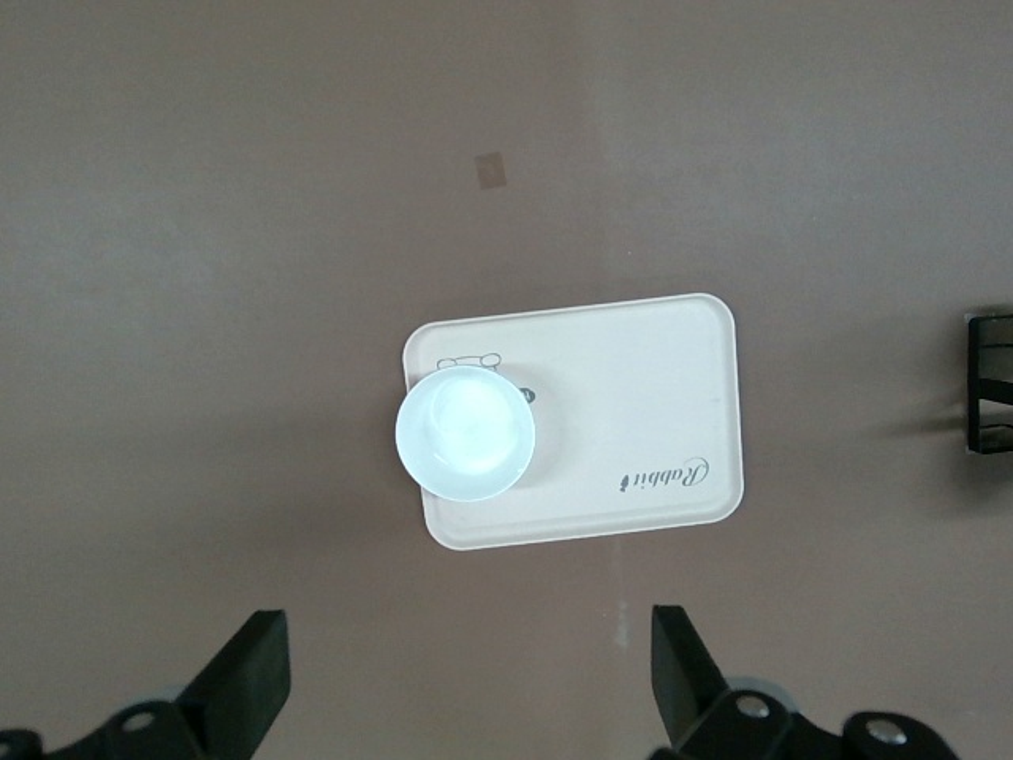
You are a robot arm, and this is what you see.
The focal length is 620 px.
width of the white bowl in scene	0.119 m
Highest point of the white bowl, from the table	0.046 m
